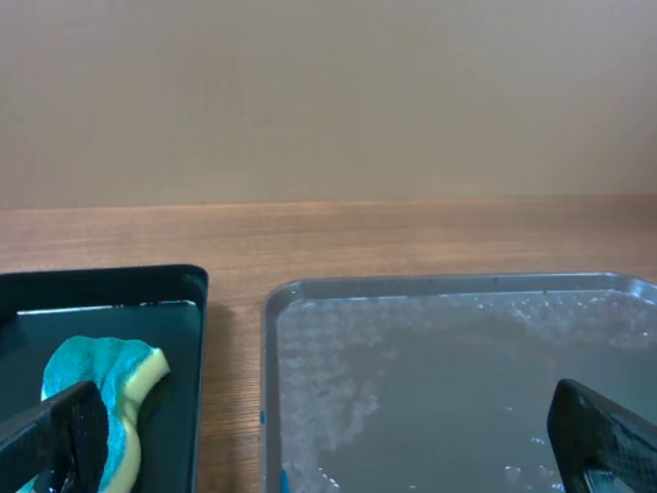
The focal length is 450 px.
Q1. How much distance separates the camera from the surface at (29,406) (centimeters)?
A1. Close to 30cm.

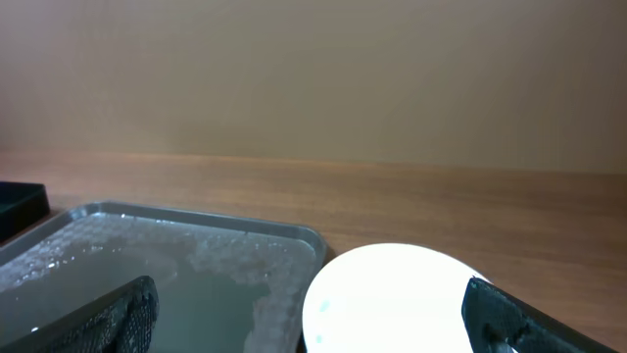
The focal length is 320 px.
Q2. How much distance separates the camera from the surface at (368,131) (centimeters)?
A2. Close to 60cm.

